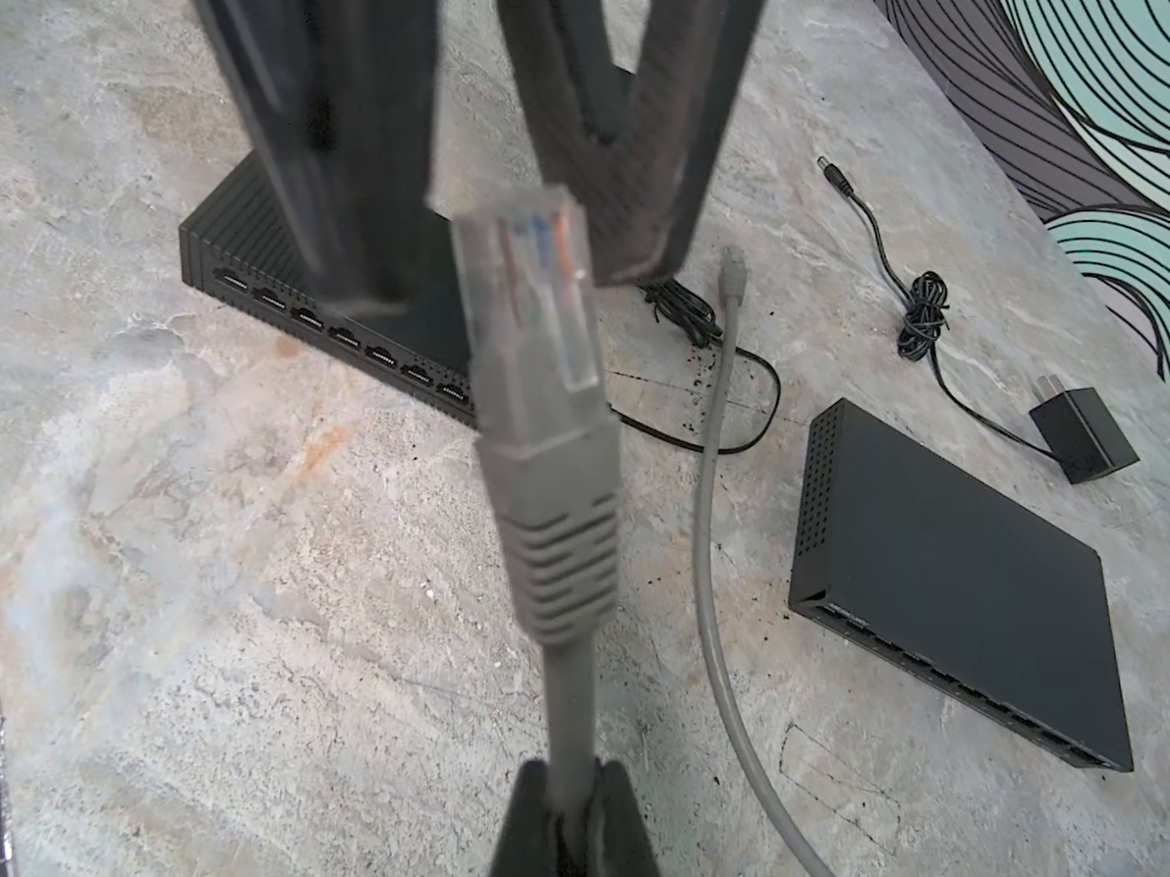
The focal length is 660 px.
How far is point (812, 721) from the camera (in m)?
0.263
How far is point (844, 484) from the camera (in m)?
0.294
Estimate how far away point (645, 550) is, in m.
0.269
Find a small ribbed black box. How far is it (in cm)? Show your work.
Pixel: (932, 572)
Opposite edges: (801, 495), (1116, 668)
Apparent size = sqrt((1116 - 801)^2 + (668 - 495)^2) = 359 px
Physical size ≈ 16.3 cm
Distance = focal length * physical size / apparent size = 660 * 16.3 / 359 = 30.0 cm
